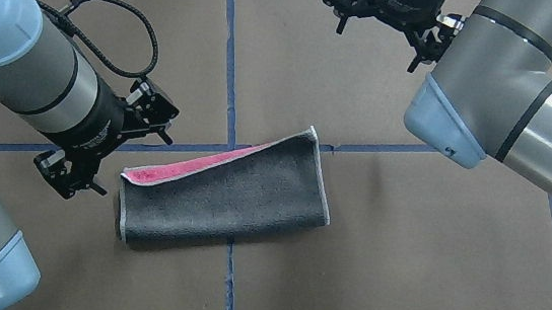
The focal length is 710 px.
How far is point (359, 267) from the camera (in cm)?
84.1
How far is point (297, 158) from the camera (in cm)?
88.7
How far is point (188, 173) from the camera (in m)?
0.866
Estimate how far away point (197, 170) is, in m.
0.866
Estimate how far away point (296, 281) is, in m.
0.837
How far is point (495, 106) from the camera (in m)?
0.540
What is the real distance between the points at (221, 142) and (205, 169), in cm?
5.0
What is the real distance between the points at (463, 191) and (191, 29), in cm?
42.0
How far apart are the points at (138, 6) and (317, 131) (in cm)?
31.1
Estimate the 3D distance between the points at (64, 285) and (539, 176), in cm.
53.3
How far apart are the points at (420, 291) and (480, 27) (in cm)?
36.5
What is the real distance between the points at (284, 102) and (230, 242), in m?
0.207
